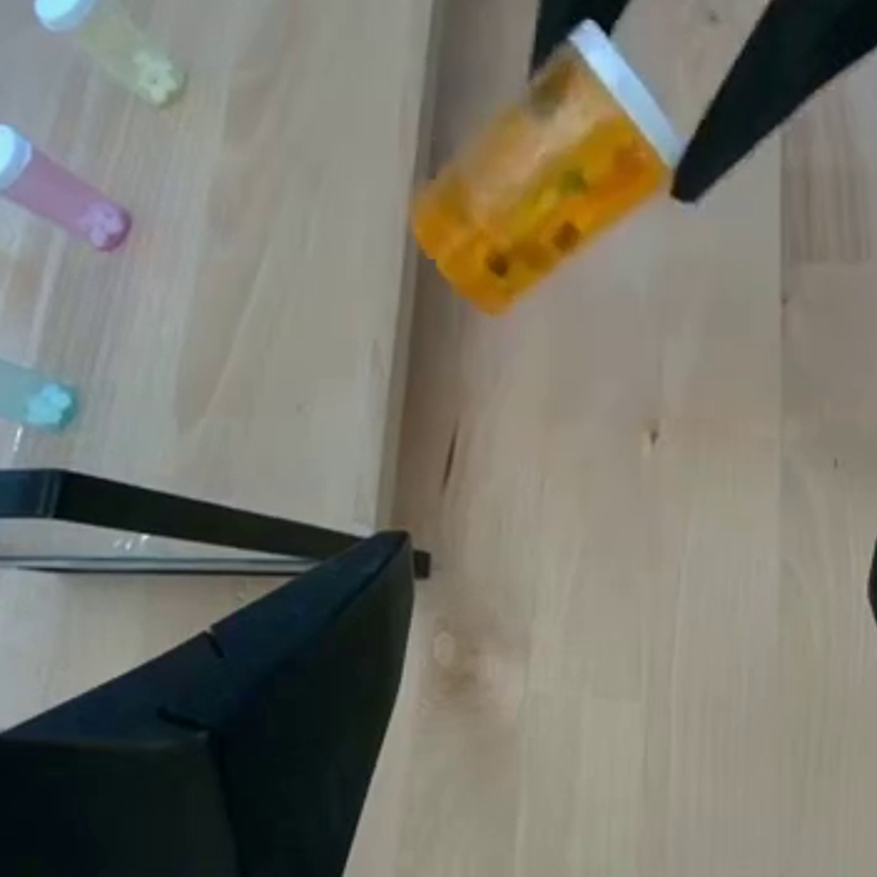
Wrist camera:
If this image were shown on a transparent display and viewed from its back, is the orange bottle seen at (569,163) to the right or left of the small bottle seen at (11,168)?
A: right B: left
B
If the image were flipped so that left becomes right, which side of the small bottle seen at (11,168) would the orange bottle seen at (569,163) be on, left or right?
A: right B: left
B
